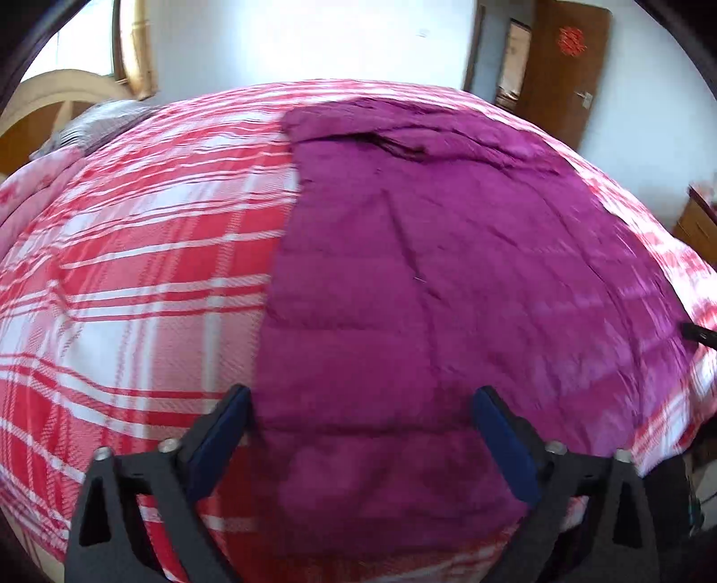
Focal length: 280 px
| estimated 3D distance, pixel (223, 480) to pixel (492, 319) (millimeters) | 139 |
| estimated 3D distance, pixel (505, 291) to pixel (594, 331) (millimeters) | 68 |
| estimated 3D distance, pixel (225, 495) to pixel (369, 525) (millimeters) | 55 |
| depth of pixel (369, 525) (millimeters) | 75 |
